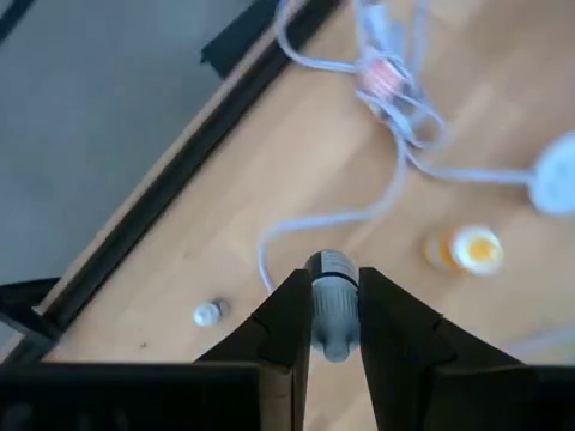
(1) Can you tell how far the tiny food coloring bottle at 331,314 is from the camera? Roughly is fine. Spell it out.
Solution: Ten centimetres.
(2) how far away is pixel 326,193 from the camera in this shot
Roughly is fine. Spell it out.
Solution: Thirty-five centimetres.
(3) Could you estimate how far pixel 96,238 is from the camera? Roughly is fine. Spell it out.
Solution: Thirty-seven centimetres.
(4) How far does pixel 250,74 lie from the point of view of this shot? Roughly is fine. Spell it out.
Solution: Thirty-five centimetres.
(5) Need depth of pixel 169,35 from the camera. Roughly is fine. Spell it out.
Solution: One hundred twenty-seven centimetres.
